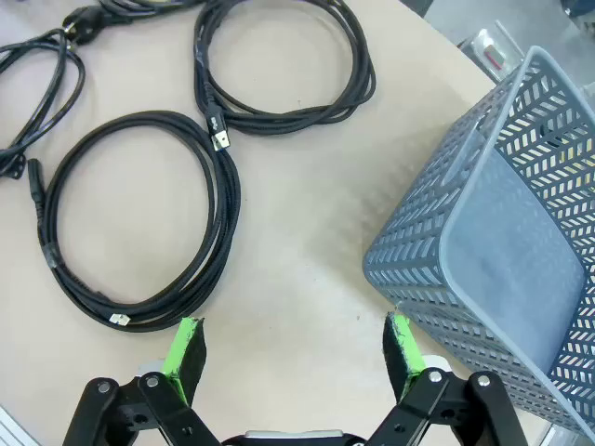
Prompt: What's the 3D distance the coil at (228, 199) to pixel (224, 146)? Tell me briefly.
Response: 3.9 cm

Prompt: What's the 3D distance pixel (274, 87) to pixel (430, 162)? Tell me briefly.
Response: 15.1 cm

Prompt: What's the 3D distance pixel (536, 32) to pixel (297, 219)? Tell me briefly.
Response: 245.4 cm

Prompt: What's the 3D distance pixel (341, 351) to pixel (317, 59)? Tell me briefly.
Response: 25.9 cm

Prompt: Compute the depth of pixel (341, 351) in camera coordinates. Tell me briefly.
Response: 25.4 cm or so.

